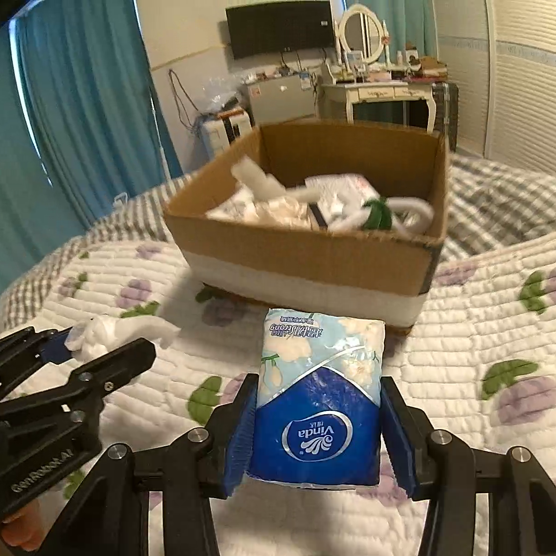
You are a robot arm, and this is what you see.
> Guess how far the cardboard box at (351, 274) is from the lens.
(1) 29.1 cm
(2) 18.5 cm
2
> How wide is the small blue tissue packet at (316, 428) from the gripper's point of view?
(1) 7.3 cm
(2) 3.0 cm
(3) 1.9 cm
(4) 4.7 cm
4
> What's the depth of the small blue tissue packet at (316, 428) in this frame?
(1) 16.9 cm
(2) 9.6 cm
2
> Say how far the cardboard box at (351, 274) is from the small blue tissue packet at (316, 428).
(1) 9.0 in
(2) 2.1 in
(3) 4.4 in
3
